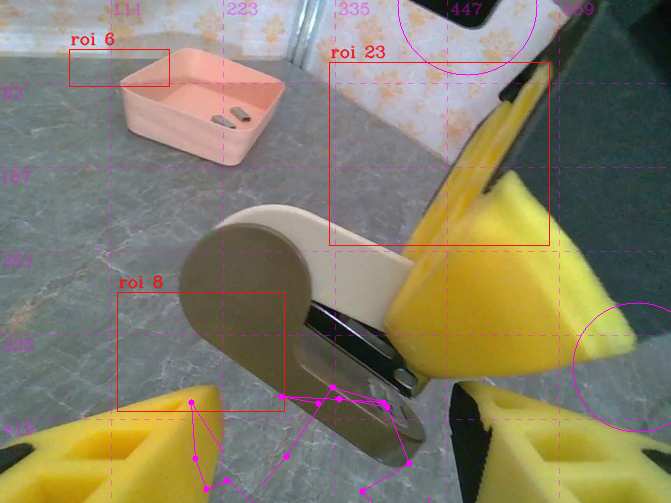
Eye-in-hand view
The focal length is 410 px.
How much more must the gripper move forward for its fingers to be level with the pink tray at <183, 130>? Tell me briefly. 333 mm along the approach axis.
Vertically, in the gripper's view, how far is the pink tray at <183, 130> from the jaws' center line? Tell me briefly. Move 6 mm up.
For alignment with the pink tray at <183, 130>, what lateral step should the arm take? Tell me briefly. My estimate is 146 mm to the left.
